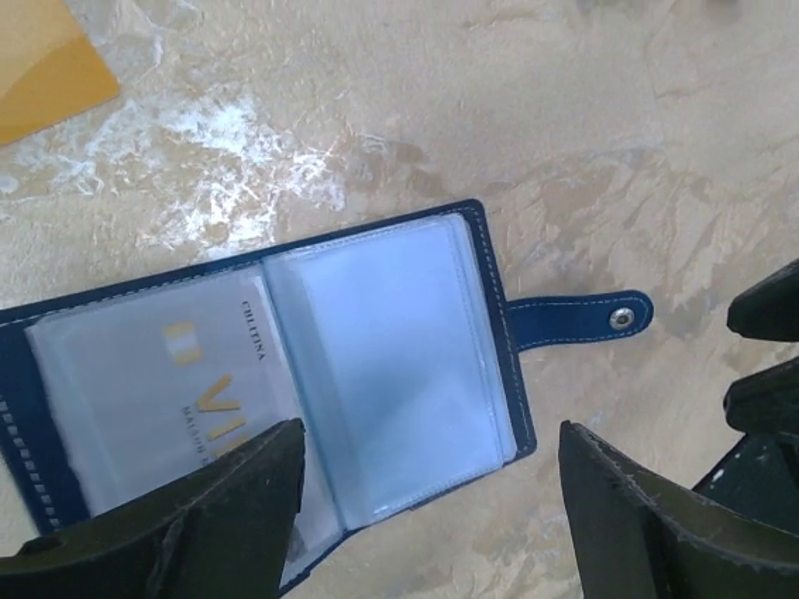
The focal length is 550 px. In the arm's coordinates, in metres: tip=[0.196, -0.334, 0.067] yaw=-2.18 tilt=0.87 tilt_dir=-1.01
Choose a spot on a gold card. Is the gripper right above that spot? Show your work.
Gold card: pixel (54, 76)
Spot straight below the gripper: (381, 407)
Error right in the image ~ -0.089 m
Error up in the image ~ 0.095 m
Image right, in the arm's axes = (cos(yaw), sin(yaw)) = (cos(-2.18), sin(-2.18)) = (-0.572, -0.820)
Image up, in the arm's axes = (-sin(yaw), cos(yaw)) = (0.820, -0.572)
Move = error right * image right + error up * image up = -0.089 * (-0.572, -0.820) + 0.095 * (0.820, -0.572) = (0.129, 0.019) m
Goal = tip + move = (0.196, -0.334) + (0.129, 0.019) = (0.325, -0.315) m
Distance to move = sqrt(0.129**2 + 0.019**2) = 0.130 m
Lined up (within 0.02 m)? 0.130 >= 0.02, so no
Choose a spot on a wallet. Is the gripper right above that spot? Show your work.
Wallet: pixel (376, 331)
Spot straight below the gripper: (381, 407)
Error right in the image ~ -0.001 m
Error up in the image ~ 0.026 m
Image right, in the arm's axes = (cos(yaw), sin(yaw)) = (cos(-2.18), sin(-2.18)) = (-0.572, -0.820)
Image up, in the arm's axes = (-sin(yaw), cos(yaw)) = (0.820, -0.572)
Move = error right * image right + error up * image up = -0.001 * (-0.572, -0.820) + 0.026 * (0.820, -0.572) = (0.022, -0.014) m
Goal = tip + move = (0.196, -0.334) + (0.022, -0.014) = (0.218, -0.348) m
Distance to move = sqrt(0.022**2 + (-0.014)**2) = 0.026 m
Lined up (within 0.02 m)? 0.026 >= 0.02, so no
